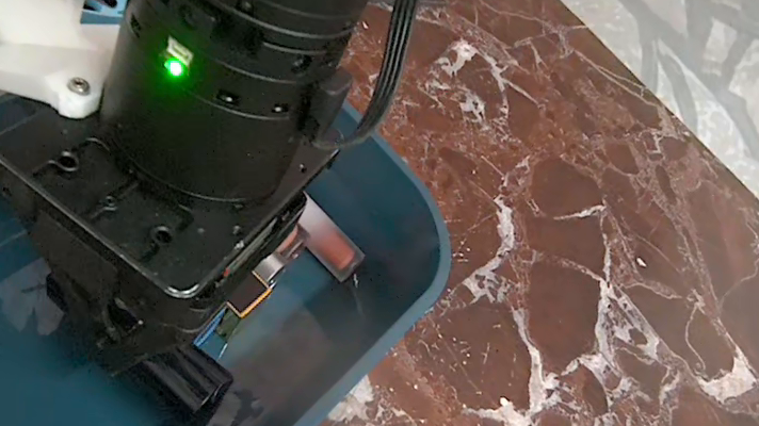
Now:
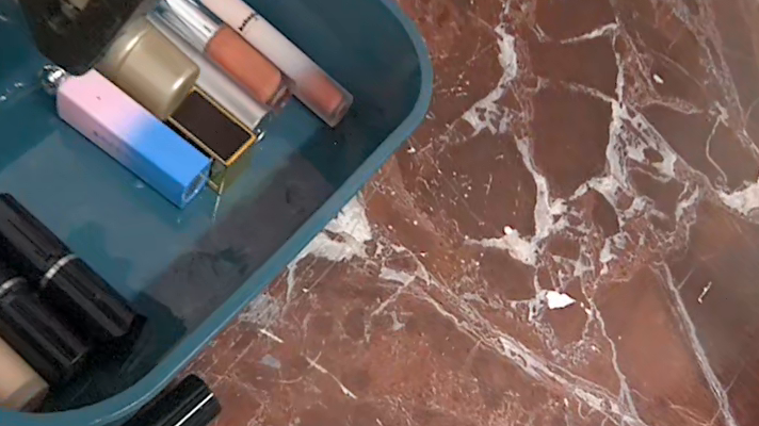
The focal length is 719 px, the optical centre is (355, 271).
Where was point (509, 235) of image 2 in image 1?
[504, 407]
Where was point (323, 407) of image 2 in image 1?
out of view
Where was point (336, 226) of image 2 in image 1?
[346, 392]
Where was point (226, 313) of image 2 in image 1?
out of view
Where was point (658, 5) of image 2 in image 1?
[640, 192]
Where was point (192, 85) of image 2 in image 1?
hidden
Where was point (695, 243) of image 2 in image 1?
out of view
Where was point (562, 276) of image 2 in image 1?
out of view
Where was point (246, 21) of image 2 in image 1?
hidden
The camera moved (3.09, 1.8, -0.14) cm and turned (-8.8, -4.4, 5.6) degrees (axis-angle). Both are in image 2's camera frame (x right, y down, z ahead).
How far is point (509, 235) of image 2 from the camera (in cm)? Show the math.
In image 1: (504, 407)
Lens distortion: small
Corrected for the turn = (504, 407) rotated by (8.8, 4.4, -5.6) degrees = (567, 279)
Disparity in x = 567 - 509 = 58 px
Pixels from centre = 567 - 355 = 212 px
Depth = (focal length · move right - pixels from centre · move ahead) / disparity = (719 · 3.09 - 212 · (-0.14)) / 58 = (2221.71 - (-29.68)) / 58 = 2251.39 / 58 = 38.8 cm
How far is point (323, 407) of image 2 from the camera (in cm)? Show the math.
In image 1: out of view, so can't triangulate
Depth ≈ 31.2 cm
